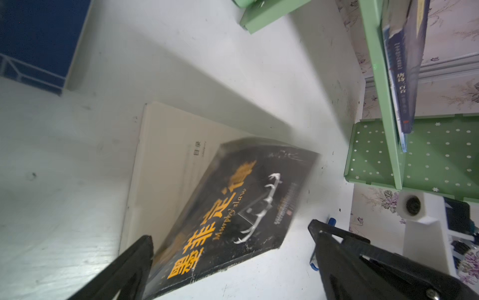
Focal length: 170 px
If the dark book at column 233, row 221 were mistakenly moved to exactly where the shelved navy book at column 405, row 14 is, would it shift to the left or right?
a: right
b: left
a
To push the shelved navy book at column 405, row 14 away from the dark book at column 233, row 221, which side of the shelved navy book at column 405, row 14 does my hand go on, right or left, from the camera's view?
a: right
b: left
b
